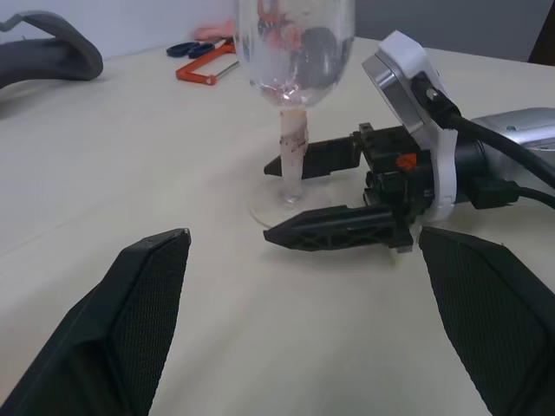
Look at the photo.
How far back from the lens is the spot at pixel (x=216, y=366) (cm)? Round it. 17 cm from the camera.
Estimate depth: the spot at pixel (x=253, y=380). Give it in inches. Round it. 7 in or so.
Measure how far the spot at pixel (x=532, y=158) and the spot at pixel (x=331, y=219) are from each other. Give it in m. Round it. It's about 0.10 m.
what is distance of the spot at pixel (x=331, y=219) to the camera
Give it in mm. Maybe 192 mm.
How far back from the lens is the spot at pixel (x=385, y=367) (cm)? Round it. Depth: 17 cm.
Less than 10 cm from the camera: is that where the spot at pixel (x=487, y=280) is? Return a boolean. true
